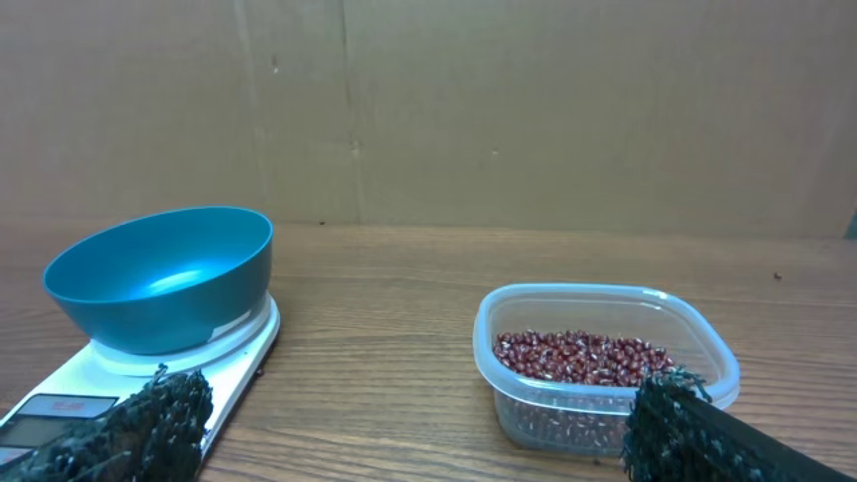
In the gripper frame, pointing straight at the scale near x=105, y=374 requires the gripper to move down.
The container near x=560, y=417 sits 0.25 meters from the camera.
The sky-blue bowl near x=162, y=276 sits 0.42 meters from the camera.
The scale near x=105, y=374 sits 0.33 meters from the camera.
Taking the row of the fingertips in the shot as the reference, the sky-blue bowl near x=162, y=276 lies above it.
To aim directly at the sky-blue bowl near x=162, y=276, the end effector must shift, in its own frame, down.
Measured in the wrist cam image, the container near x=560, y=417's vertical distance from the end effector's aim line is 0.13 meters down.
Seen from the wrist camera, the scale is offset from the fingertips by 0.25 meters to the left.
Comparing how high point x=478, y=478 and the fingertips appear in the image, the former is lower.
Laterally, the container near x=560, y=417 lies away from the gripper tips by 0.08 meters to the right.
